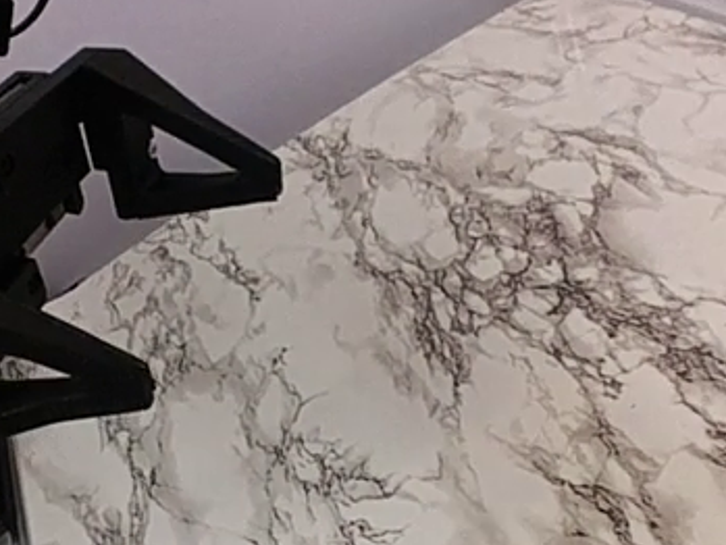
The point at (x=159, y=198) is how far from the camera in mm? 254 millimeters.
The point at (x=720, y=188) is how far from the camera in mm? 441 millimeters.
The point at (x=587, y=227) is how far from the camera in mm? 461 millimeters.
